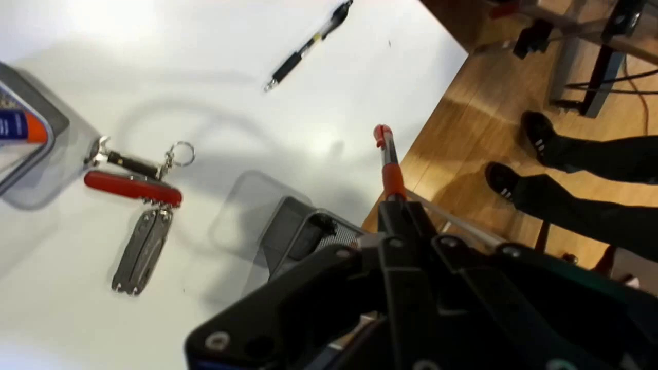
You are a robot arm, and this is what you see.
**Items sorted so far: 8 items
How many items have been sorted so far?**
8 items

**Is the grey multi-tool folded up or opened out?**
Folded up

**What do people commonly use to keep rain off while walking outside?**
An umbrella

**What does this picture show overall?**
A black gripper is over a white tabletop with a pen, small hand tools and containers on it, while a person's legs are visible beside it on a wooden floor.

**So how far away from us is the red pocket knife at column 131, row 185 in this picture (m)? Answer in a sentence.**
I'd estimate 0.381 meters.

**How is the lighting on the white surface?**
It is brightly lit, with glare in places and soft shadows.

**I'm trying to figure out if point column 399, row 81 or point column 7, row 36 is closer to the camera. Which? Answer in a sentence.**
Pretty sure it's point column 7, row 36.

